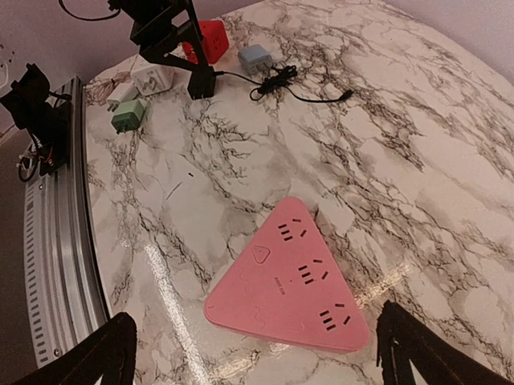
Is the gripper currently to the right of the white cube socket near <152, 79>, so that it must move left? (yes/no)
yes
Is the gripper currently to the right of the pink triangular socket block near <284, 293>, so that it must move left? (yes/no)
no
Gripper frame: the white cube socket near <152, 79>'s up/down offset from the tool axis?
7.1 centimeters up
What forward advance puts the fingertips level with the white cube socket near <152, 79>?
roughly 38.6 centimeters
